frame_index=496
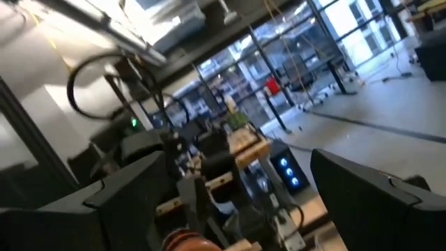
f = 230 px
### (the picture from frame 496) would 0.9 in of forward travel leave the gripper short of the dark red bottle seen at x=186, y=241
Yes

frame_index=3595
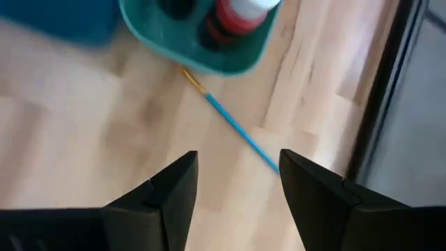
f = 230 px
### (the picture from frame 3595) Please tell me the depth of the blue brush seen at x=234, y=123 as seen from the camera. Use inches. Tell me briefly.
Maybe 9.2 in.

